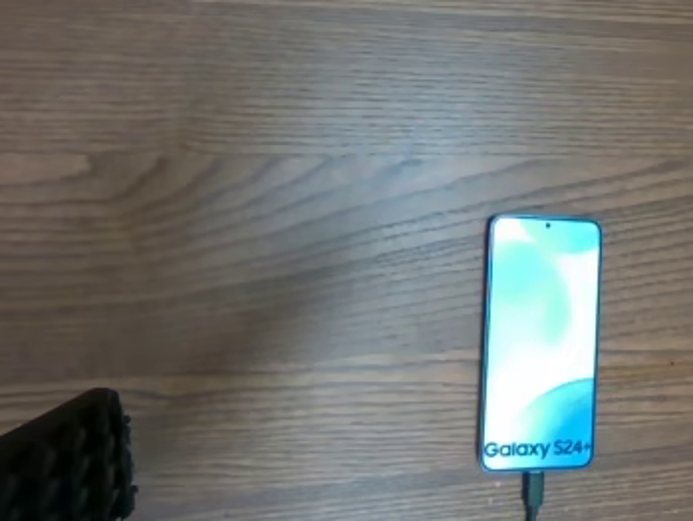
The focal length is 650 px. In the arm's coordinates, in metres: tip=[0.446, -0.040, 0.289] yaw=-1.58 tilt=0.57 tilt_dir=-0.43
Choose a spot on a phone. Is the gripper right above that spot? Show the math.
Phone: pixel (545, 245)
Where the gripper would land: (311, 281)
Error right in the picture ≈ 0.143 m
Error up in the picture ≈ 0.023 m
Picture right, in the arm's axes = (cos(yaw), sin(yaw)) = (cos(-1.58), sin(-1.58)) = (-0.009, -1.000)
Picture up, in the arm's axes = (-sin(yaw), cos(yaw)) = (1.000, -0.009)
Move = error right * picture right + error up * picture up = 0.143 * (-0.009, -1.000) + 0.023 * (1.000, -0.009) = (0.022, -0.143) m
Target = tip + move = (0.446, -0.040) + (0.022, -0.143) = (0.468, -0.183) m
Length of the move = sqrt(0.022^2 + (-0.143)^2) = 0.145 m
Lined up (within 0.02 m)? 0.145 >= 0.02, so no
